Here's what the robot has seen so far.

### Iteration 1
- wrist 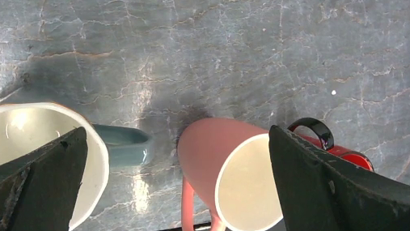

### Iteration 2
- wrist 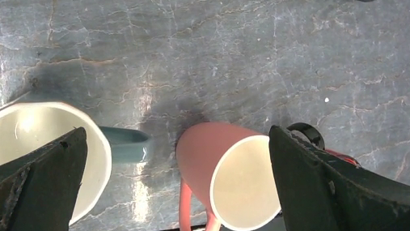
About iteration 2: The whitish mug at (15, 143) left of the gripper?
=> yes
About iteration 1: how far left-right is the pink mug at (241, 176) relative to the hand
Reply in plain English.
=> 5.7 cm right to line up with the pink mug at (241, 176).
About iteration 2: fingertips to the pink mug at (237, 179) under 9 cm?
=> no
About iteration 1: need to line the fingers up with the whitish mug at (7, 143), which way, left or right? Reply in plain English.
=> From what I can see, left.
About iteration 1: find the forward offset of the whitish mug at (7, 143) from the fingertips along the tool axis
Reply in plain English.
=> Looks like 5.9 cm.
